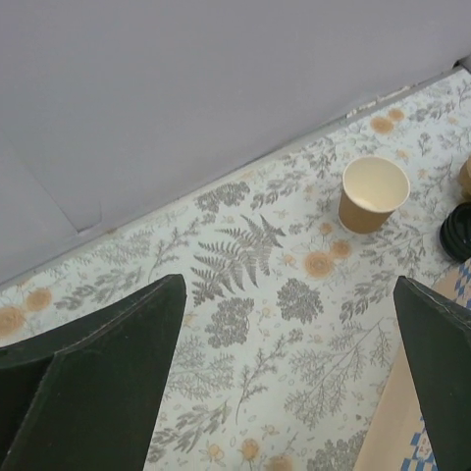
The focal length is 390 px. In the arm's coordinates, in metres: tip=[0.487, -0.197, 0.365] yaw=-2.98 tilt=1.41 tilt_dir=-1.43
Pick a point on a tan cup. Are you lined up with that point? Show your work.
Tan cup: pixel (376, 186)
Where the gripper would land if it went straight down: (258, 404)
Gap right in the picture ≈ 0.147 m
Gap up in the picture ≈ 0.276 m
Picture right, in the arm's axes = (cos(yaw), sin(yaw)) = (cos(-2.98), sin(-2.98)) = (-0.987, -0.161)
Picture up, in the arm's axes = (-sin(yaw), cos(yaw)) = (0.161, -0.987)
Move = gap right × picture right + gap up × picture up = 0.147 × (-0.987, -0.161) + 0.276 × (0.161, -0.987) = (-0.101, -0.296) m
New position = tip + move = (0.487, -0.197) + (-0.101, -0.296) = (0.386, -0.493) m
Distance to move = √((-0.101)² + (-0.296)²) = 0.313 m
Lined up (within 0.02 m)? 0.313 ≥ 0.02, so no
